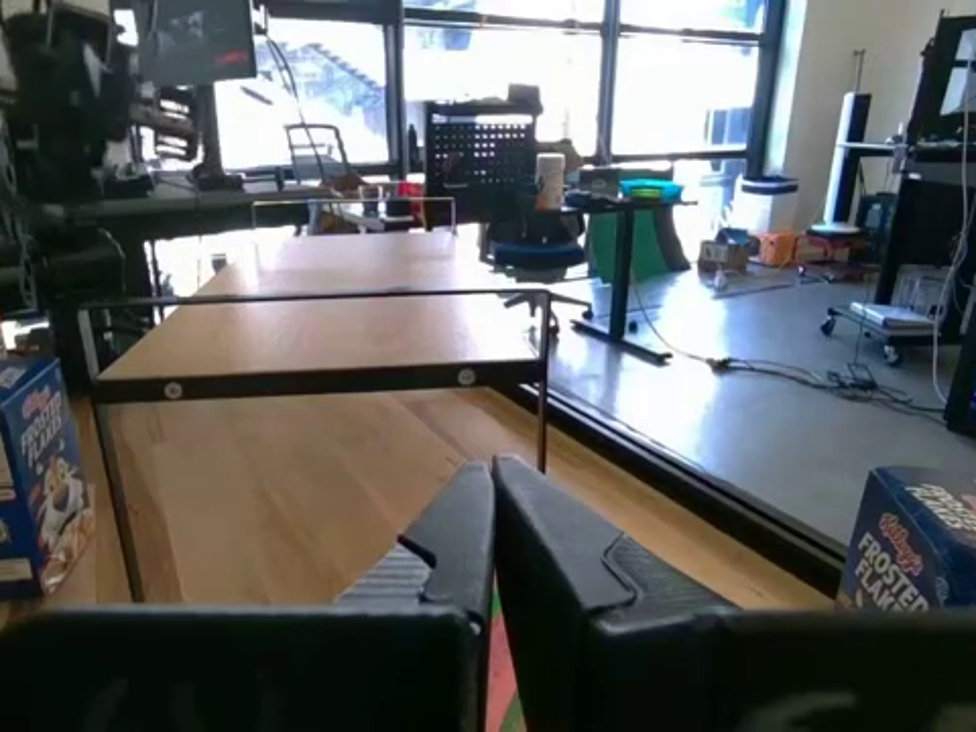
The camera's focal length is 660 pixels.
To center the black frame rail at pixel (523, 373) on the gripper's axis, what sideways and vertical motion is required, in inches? Right: 1.2 inches; down: 2.0 inches.
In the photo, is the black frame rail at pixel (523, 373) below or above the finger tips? Above.
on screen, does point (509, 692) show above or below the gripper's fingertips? Below.
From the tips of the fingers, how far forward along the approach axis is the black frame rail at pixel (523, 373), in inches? Approx. 7.1 inches.
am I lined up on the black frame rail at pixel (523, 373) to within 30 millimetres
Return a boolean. false
